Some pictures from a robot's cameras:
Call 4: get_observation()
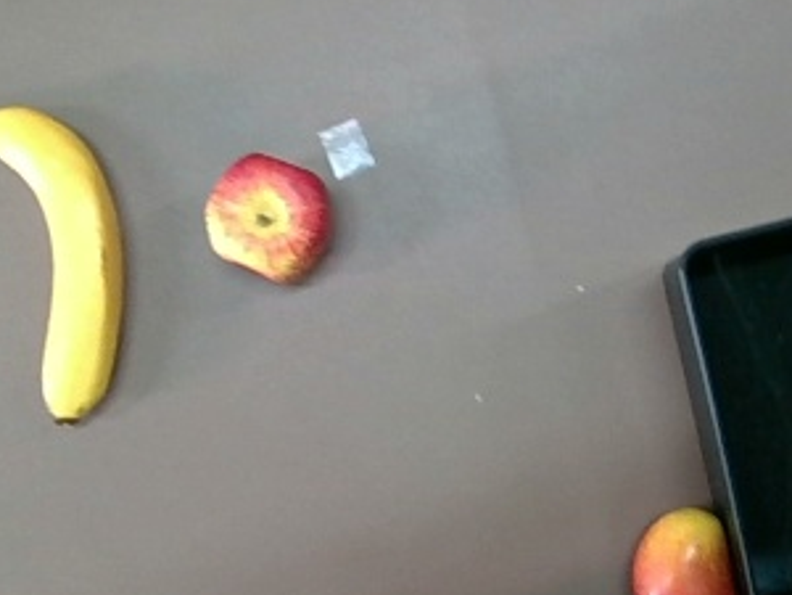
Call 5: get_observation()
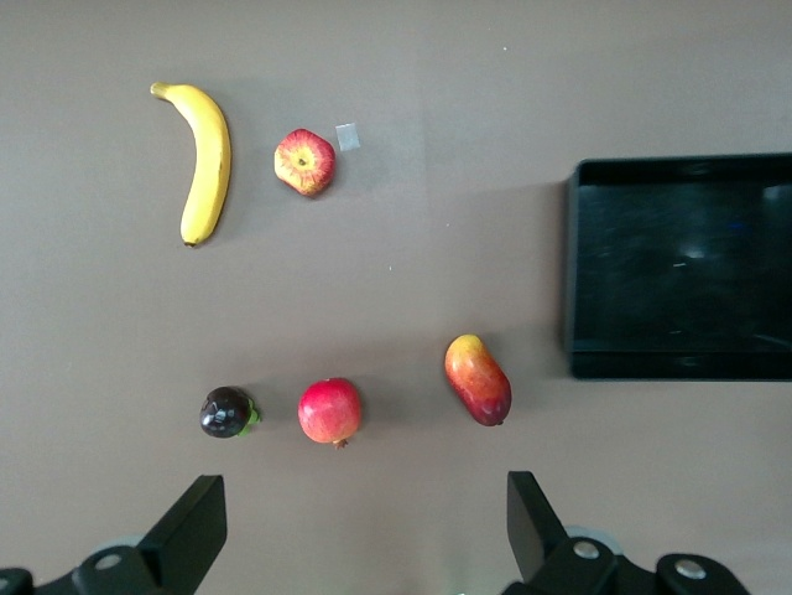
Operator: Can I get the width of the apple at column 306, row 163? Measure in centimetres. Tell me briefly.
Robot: About 6.8 cm across.
